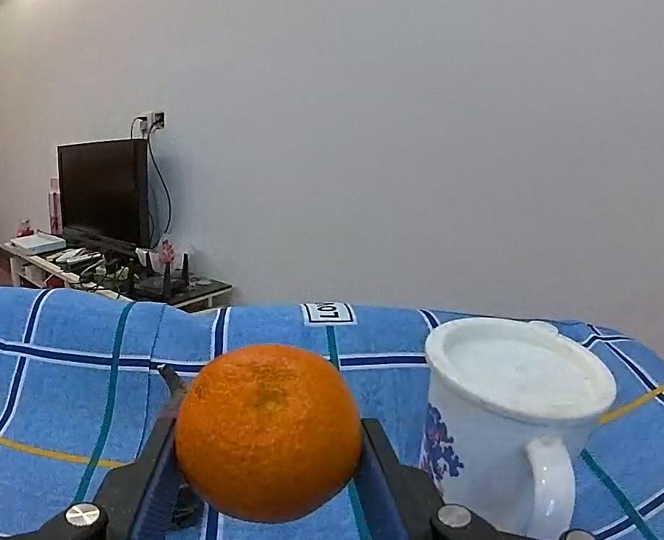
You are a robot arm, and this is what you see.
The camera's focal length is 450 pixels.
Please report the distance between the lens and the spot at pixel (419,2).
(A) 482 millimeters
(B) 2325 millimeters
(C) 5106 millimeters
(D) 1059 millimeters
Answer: (D)
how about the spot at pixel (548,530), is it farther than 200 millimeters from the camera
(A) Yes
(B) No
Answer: (B)
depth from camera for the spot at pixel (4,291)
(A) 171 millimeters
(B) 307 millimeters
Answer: (B)
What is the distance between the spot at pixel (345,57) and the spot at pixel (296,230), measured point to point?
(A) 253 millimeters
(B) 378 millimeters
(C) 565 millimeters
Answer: (C)
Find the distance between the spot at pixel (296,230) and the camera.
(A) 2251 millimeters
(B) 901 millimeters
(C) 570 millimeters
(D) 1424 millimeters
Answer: (D)
